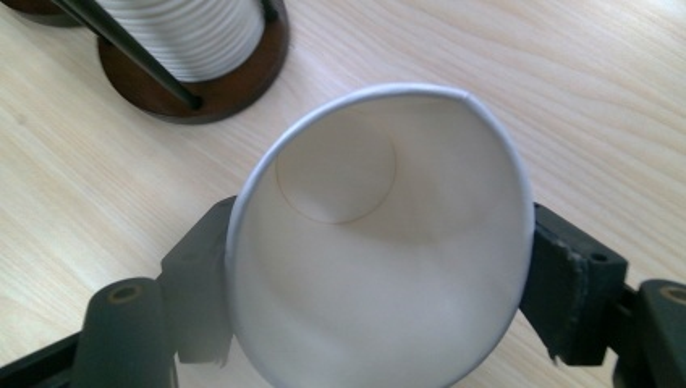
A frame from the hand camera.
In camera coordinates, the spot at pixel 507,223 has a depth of 0.083 metres.
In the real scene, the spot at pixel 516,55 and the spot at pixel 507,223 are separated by 0.155 metres, point to point.
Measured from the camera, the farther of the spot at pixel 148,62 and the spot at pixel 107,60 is the spot at pixel 107,60.
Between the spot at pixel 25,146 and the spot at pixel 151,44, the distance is 0.113 metres.
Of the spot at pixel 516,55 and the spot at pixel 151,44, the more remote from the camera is the spot at pixel 516,55.
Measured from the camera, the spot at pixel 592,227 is 0.182 metres away.
